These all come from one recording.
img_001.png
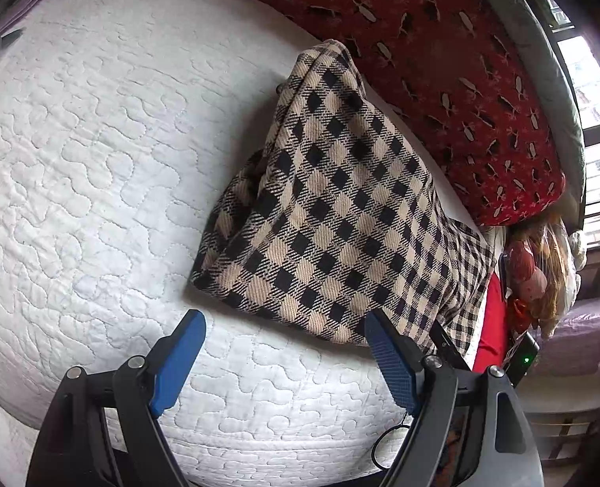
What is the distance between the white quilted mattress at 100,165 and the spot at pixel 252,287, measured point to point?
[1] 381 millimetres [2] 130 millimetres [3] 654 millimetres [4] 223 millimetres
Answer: 2
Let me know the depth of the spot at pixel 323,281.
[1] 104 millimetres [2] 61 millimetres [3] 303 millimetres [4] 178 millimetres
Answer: 4
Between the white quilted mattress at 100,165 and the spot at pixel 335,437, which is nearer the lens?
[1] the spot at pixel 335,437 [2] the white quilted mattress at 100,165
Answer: 2
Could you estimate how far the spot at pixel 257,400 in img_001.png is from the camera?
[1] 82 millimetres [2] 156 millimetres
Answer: 2
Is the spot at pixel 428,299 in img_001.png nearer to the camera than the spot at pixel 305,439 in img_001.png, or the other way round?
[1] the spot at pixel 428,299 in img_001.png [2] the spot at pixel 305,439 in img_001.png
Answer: 2
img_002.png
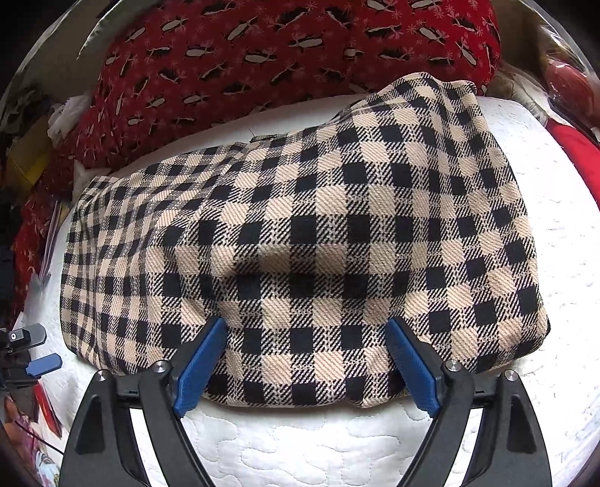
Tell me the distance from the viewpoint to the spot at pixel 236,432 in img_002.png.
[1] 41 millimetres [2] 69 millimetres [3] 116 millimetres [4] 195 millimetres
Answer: 3
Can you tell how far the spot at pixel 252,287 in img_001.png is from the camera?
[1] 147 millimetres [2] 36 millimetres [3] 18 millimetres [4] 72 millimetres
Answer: 1
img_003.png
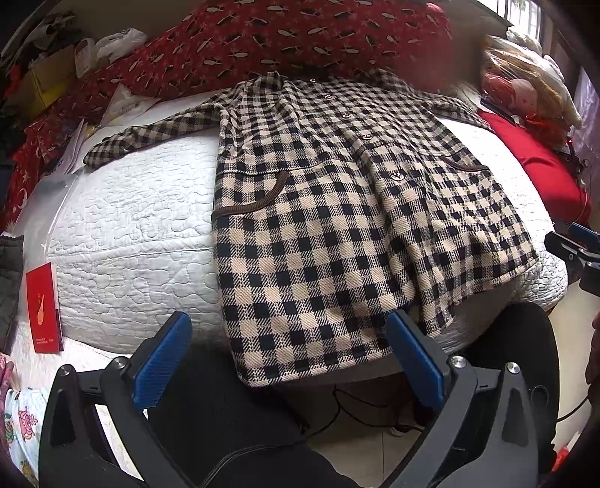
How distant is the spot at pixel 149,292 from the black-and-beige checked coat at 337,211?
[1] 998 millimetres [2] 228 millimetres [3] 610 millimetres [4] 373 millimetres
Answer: 2
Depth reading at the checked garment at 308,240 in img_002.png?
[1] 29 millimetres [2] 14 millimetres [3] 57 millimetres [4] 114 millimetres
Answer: 4
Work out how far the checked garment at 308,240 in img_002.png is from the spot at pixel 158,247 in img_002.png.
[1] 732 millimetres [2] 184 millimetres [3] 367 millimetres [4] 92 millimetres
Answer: 4
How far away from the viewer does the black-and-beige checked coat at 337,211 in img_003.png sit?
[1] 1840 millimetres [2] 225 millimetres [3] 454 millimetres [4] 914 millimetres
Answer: 2
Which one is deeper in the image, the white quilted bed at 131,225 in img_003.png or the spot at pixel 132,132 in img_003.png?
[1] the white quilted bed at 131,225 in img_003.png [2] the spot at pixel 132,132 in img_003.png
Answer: 2
